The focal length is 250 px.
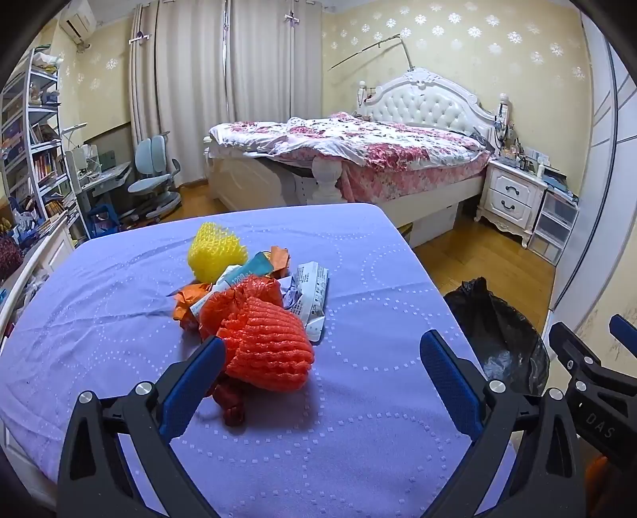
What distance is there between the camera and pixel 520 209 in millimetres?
1354

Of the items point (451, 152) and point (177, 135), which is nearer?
point (451, 152)

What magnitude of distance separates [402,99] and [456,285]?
2.182 meters

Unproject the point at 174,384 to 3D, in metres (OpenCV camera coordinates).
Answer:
(-0.051, 0.041, 0.067)

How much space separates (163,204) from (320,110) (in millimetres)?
2416

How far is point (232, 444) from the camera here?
0.138 meters

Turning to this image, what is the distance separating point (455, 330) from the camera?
21.5 centimetres

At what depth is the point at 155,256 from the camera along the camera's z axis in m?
0.343

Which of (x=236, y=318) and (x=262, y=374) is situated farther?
(x=236, y=318)

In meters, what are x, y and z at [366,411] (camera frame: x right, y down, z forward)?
(0.036, 0.109, 0.162)

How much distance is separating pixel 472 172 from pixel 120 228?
8.717 ft

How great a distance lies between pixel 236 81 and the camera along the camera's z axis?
2.096m

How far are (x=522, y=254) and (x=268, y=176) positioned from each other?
1811 millimetres

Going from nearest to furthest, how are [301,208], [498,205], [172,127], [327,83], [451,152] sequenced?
[301,208]
[451,152]
[498,205]
[172,127]
[327,83]

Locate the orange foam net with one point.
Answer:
[264,342]

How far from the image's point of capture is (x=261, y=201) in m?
1.198

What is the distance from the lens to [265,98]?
2420mm

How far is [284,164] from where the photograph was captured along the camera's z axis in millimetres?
820
